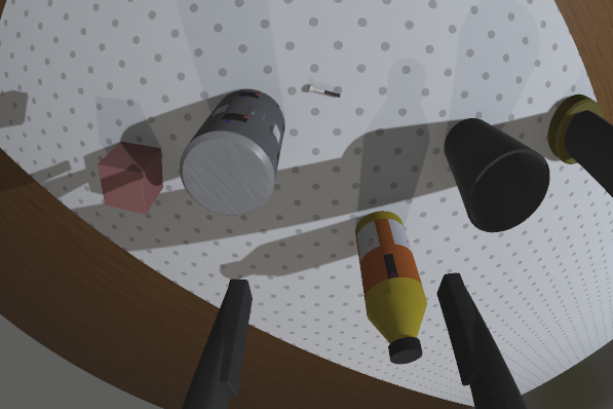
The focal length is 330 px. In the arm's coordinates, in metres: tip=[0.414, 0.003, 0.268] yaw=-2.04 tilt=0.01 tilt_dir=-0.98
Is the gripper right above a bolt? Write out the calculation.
Bolt: pixel (322, 90)
Going straight down, the gripper lands at: (325, 91)
Offset right in the picture ≈ -0.003 m
Offset up in the picture ≈ 0.001 m
Picture right, in the arm's axes = (cos(yaw), sin(yaw)) = (cos(-2.04), sin(-2.04)) = (-0.452, -0.892)
Picture up, in the arm's axes = (-sin(yaw), cos(yaw)) = (0.892, -0.452)
Move = offset right × picture right + offset up × picture up = -0.003 × (-0.452, -0.892) + 0.001 × (0.892, -0.452) = (0.002, 0.002) m
Goal = tip + move = (0.414, 0.003) + (0.002, 0.002) = (0.416, 0.005) m
Distance to move = √(0.002² + 0.002²) = 0.003 m
Lined up (within 0.02 m)? 0.003 < 0.02, so yes
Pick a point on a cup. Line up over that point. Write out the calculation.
Cup: pixel (501, 182)
Going straight down, the gripper lands at: (325, 91)
Offset right in the picture ≈ 0.189 m
Offset up in the picture ≈ -0.080 m
Picture right, in the arm's axes = (cos(yaw), sin(yaw)) = (cos(-2.04), sin(-2.04)) = (-0.452, -0.892)
Picture up, in the arm's axes = (-sin(yaw), cos(yaw)) = (0.892, -0.452)
Move = offset right × picture right + offset up × picture up = 0.189 × (-0.452, -0.892) + (-0.080) × (0.892, -0.452) = (-0.157, -0.132) m
Goal = tip + move = (0.414, 0.003) + (-0.157, -0.132) = (0.257, -0.129) m
Distance to move = √((-0.157)² + (-0.132)²) = 0.205 m
Already lined up (within 0.02 m)? 0.205 ≥ 0.02, so no
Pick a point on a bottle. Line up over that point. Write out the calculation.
Bottle: pixel (391, 284)
Going straight down, the gripper lands at: (325, 91)
Offset right in the picture ≈ 0.059 m
Offset up in the picture ≈ -0.150 m
Picture right, in the arm's axes = (cos(yaw), sin(yaw)) = (cos(-2.04), sin(-2.04)) = (-0.452, -0.892)
Picture up, in the arm's axes = (-sin(yaw), cos(yaw)) = (0.892, -0.452)
Move = offset right × picture right + offset up × picture up = 0.059 × (-0.452, -0.892) + (-0.150) × (0.892, -0.452) = (-0.160, 0.015) m
Goal = tip + move = (0.414, 0.003) + (-0.160, 0.015) = (0.254, 0.018) m
Distance to move = √((-0.160)² + 0.015²) = 0.161 m
Already lined up (within 0.02 m)? 0.161 ≥ 0.02, so no
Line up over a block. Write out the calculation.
Block: pixel (131, 177)
Going straight down, the gripper lands at: (325, 91)
Offset right in the picture ≈ -0.198 m
Offset up in the picture ≈ -0.062 m
Picture right, in the arm's axes = (cos(yaw), sin(yaw)) = (cos(-2.04), sin(-2.04)) = (-0.452, -0.892)
Picture up, in the arm's axes = (-sin(yaw), cos(yaw)) = (0.892, -0.452)
Move = offset right × picture right + offset up × picture up = -0.198 × (-0.452, -0.892) + (-0.062) × (0.892, -0.452) = (0.034, 0.205) m
Goal = tip + move = (0.414, 0.003) + (0.034, 0.205) = (0.448, 0.208) m
Distance to move = √(0.034² + 0.205²) = 0.208 m
Already lined up (within 0.02 m)? 0.208 ≥ 0.02, so no
